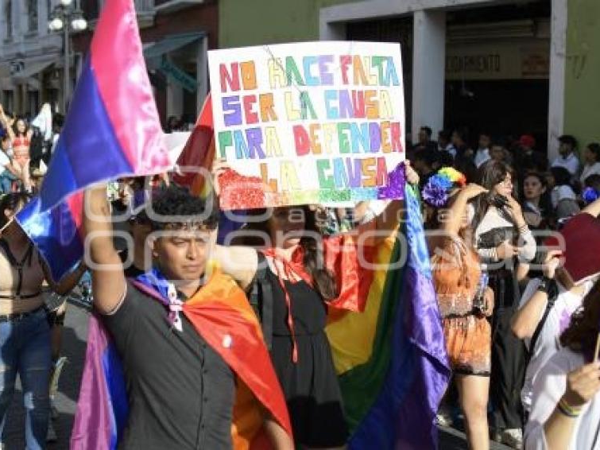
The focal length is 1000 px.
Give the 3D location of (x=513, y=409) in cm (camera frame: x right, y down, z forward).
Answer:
(135, 117, 631)

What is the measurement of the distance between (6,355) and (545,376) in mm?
3179

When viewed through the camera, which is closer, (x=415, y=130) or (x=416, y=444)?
(x=416, y=444)

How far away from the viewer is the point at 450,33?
1724 cm

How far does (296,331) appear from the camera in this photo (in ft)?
13.9

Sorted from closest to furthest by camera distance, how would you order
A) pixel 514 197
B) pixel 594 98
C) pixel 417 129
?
pixel 514 197, pixel 594 98, pixel 417 129

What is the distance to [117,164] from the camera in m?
2.96

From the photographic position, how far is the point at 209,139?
477 cm

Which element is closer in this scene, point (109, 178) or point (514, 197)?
point (109, 178)

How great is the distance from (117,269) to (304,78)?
69.8 inches

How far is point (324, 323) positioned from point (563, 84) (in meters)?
8.05

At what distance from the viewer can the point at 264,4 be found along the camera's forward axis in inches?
738

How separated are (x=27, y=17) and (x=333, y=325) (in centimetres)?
3829

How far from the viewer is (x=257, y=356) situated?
3.62 metres

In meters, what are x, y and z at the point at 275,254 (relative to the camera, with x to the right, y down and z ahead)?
(-0.11, 0.13, 4.31)

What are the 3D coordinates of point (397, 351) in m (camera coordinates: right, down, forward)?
(0.47, 0.61, 4.80)

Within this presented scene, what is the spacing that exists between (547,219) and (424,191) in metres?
2.18

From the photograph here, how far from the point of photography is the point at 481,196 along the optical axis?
598 cm

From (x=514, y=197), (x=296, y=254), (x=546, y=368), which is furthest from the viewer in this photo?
(x=514, y=197)

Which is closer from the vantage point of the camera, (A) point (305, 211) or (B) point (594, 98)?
(A) point (305, 211)

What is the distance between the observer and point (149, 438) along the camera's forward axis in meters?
3.27

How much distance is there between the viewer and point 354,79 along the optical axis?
465cm

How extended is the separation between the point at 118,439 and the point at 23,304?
6.65 ft
